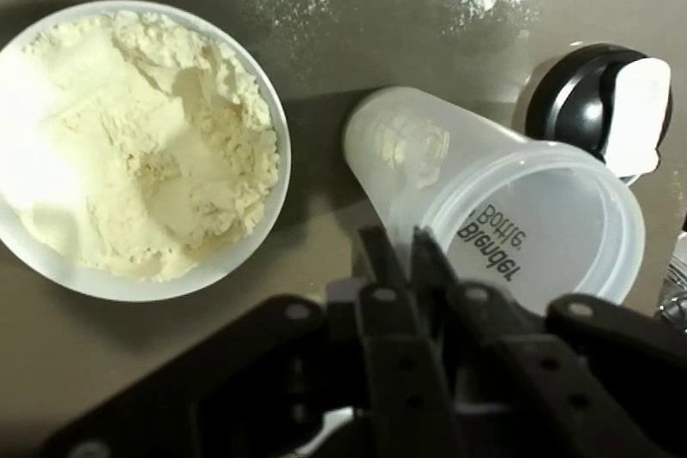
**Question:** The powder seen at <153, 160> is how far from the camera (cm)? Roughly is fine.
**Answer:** 38 cm

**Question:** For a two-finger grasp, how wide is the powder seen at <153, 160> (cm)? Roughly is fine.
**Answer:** 13 cm

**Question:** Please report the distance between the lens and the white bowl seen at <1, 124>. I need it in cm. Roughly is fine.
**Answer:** 31 cm

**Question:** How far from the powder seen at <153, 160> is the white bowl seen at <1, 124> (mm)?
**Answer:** 90 mm

